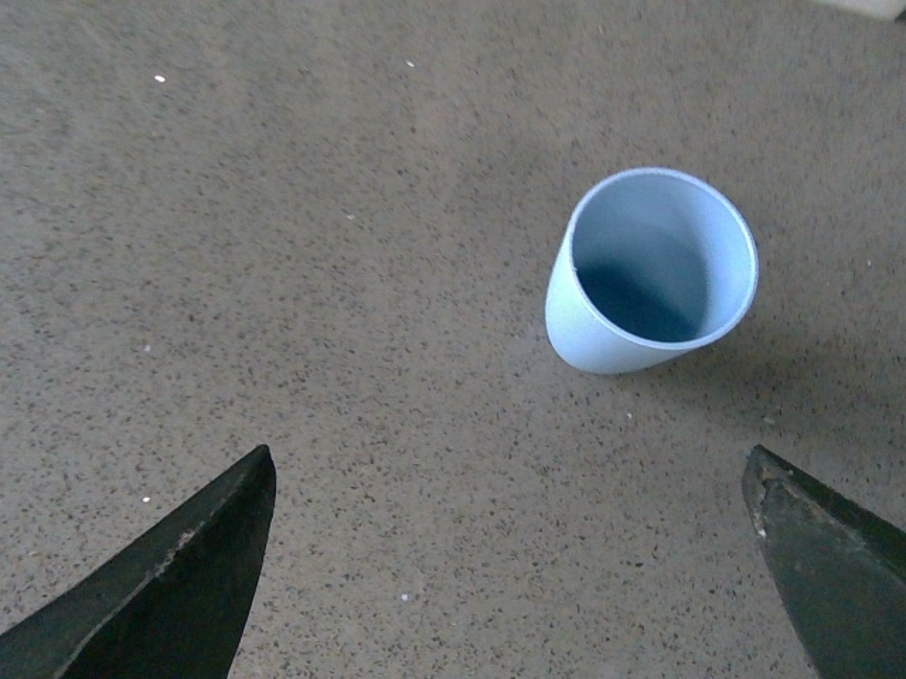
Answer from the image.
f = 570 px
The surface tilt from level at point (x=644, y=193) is 85°.
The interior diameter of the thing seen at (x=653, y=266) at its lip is 7.4 centimeters.
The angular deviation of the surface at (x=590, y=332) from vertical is 7°.
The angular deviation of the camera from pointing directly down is 18°.
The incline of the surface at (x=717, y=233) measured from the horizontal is 87°.
